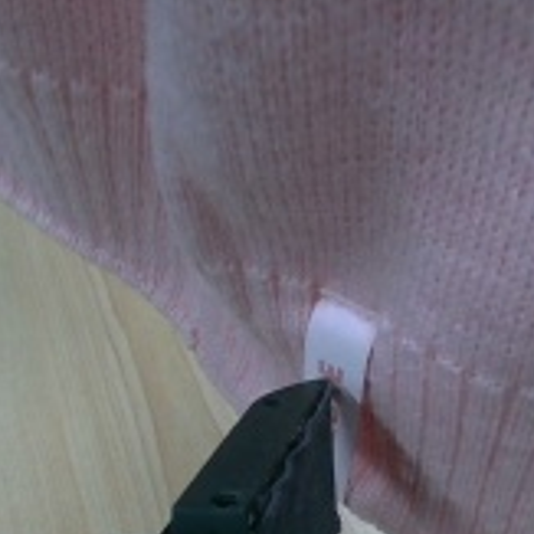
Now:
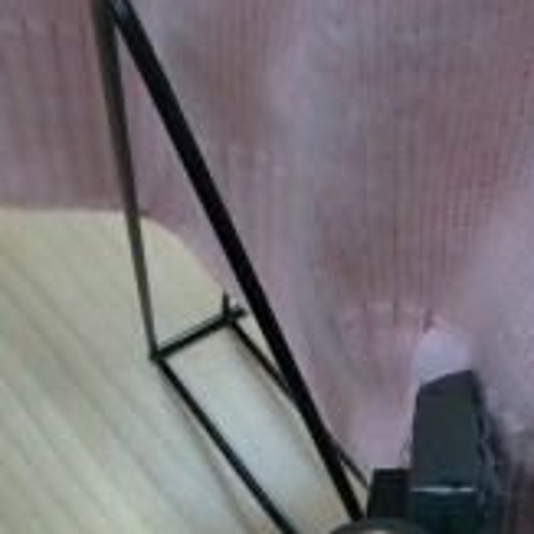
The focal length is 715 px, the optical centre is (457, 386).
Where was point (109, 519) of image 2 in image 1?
out of view
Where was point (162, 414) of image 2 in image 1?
out of view
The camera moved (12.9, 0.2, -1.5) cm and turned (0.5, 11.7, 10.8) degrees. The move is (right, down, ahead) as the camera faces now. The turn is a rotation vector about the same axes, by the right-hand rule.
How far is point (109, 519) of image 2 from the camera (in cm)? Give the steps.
Match in image 1: out of view, so can't triangulate
Estimated depth ≈ 24.2 cm
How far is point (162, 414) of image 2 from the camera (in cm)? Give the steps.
Match in image 1: out of view, so can't triangulate
Estimated depth ≈ 26.7 cm
